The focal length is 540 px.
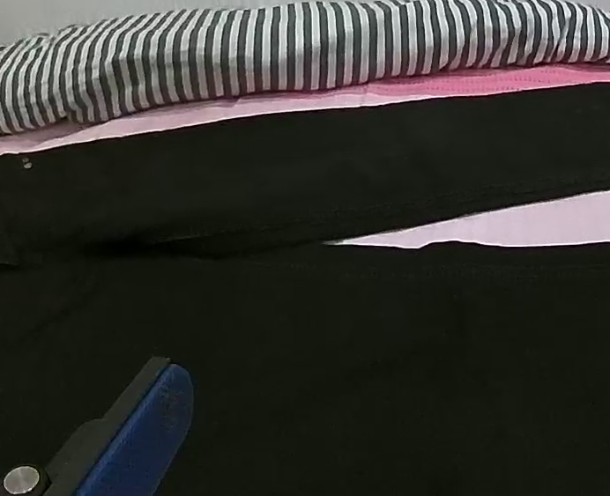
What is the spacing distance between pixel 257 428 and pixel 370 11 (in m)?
0.47

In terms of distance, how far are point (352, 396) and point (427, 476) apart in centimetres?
6.4

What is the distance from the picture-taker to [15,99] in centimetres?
57.5

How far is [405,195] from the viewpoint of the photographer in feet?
1.39

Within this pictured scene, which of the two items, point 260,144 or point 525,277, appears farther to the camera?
point 260,144

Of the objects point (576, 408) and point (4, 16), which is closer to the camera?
point (576, 408)

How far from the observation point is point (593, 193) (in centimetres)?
39.1

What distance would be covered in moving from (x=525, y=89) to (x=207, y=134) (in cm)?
34.4

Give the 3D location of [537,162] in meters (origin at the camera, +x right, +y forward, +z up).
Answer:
(0.199, 0.432, 0.073)

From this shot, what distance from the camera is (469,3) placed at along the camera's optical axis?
563mm

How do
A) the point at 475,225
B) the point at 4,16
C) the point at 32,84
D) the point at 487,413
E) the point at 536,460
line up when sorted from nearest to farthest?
the point at 536,460 → the point at 487,413 → the point at 475,225 → the point at 32,84 → the point at 4,16

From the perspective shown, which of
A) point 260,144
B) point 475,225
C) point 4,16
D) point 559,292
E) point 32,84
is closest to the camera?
point 559,292

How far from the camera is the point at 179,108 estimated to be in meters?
0.61

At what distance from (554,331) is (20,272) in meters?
0.41

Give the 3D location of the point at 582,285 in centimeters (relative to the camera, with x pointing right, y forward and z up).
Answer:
(17.9, 32.0, -2.7)

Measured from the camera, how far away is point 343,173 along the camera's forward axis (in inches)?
17.89

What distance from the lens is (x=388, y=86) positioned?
1.904ft

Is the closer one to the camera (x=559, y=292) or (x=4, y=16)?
(x=559, y=292)

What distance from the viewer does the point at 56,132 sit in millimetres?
606

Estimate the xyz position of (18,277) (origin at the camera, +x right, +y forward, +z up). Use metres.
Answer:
(-0.243, 0.410, -0.028)

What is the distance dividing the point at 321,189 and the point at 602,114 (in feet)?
0.99

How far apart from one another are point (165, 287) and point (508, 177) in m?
0.29

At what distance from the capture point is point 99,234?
422 millimetres
